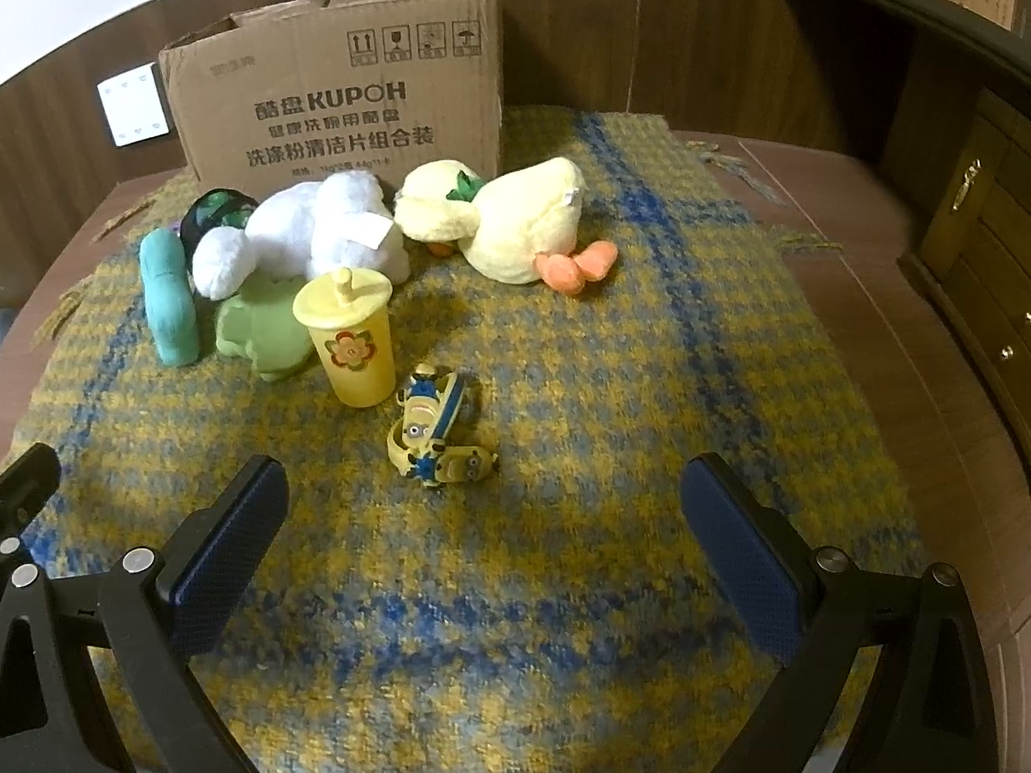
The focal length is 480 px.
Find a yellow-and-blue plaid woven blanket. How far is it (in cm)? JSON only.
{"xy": [530, 629], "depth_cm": 14.7}
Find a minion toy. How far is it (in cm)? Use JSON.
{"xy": [431, 396], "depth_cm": 20.2}
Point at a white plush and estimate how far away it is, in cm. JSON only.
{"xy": [303, 228], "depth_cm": 23.8}
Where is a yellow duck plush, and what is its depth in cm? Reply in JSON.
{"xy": [513, 224], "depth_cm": 23.5}
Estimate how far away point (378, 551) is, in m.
0.170
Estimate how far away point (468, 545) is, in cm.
17.2
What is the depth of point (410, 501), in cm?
18.6
